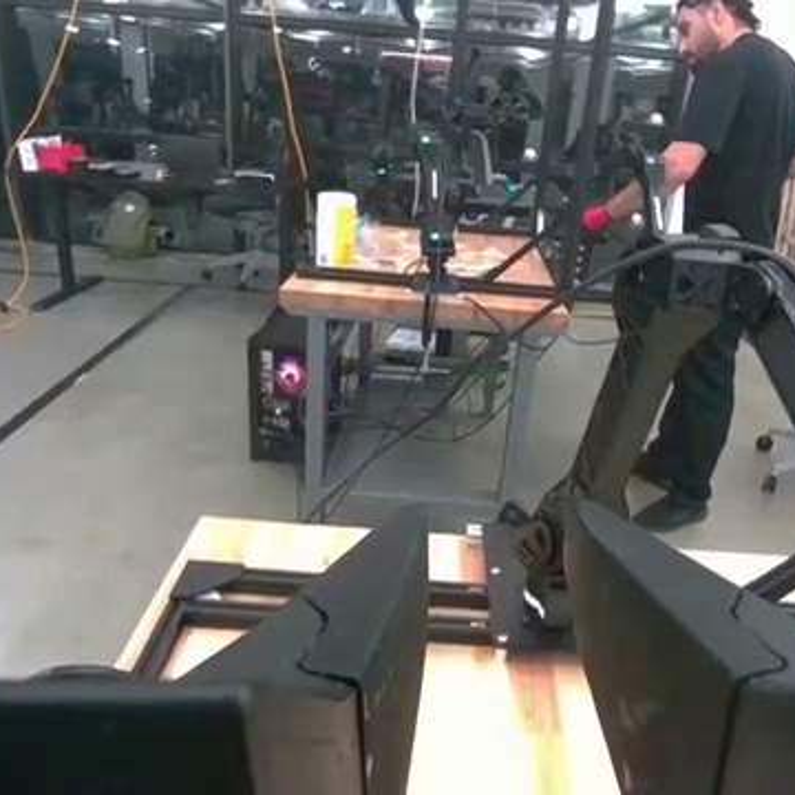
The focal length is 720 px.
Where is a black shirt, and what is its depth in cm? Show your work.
Position in the image: (751, 118)
Opposite edges: (683, 119), (791, 156)
Size in pixels = sqrt((791 - 683)^2 + (156 - 119)^2) = 114 px
True size ≈ 33.0 cm
Distance from the camera = focal length * true size / size in pixels = 720 * 33.0 / 114 = 208.4 cm
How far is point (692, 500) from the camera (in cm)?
245.4
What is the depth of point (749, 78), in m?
1.963
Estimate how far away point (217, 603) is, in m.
0.709
